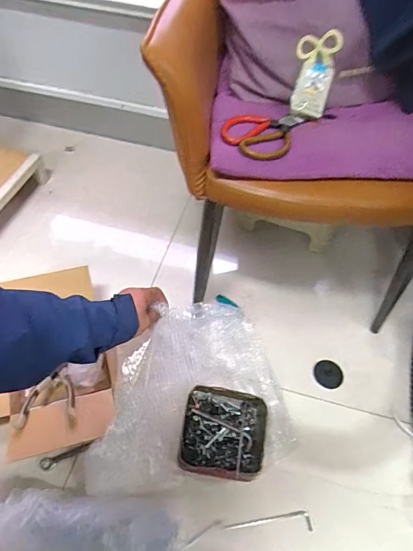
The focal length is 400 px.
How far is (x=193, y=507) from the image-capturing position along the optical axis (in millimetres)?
722

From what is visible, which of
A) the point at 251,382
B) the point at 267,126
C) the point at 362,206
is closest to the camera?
the point at 362,206

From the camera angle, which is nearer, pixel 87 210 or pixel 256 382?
pixel 256 382

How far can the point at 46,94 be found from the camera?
4.321 ft

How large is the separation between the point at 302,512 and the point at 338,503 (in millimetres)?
70

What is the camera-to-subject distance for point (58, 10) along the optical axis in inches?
43.13

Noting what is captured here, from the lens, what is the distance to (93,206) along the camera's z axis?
1.283 meters

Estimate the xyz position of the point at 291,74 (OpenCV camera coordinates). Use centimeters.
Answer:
(14.7, -34.7, 68.7)

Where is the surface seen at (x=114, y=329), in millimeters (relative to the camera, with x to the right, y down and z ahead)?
(-136, 81, 589)

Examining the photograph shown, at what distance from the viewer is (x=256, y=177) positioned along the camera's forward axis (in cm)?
60.8

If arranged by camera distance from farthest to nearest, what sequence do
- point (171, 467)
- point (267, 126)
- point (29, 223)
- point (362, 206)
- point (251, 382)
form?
point (29, 223) → point (251, 382) → point (171, 467) → point (267, 126) → point (362, 206)

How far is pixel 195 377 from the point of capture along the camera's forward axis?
0.808 metres

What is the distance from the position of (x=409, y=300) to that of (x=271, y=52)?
655 mm

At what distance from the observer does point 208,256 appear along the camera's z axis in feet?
2.634

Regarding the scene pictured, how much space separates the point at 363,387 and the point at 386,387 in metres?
0.050

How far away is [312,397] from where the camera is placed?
0.856m

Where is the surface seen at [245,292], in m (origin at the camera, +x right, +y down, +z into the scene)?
(0.101, 0.043, 1.021)

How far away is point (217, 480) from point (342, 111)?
702mm

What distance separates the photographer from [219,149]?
61.6 cm

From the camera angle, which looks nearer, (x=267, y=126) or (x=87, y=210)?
(x=267, y=126)

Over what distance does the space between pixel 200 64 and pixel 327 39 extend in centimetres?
21.1

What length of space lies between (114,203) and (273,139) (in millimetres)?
764

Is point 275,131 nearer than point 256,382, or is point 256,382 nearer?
point 275,131
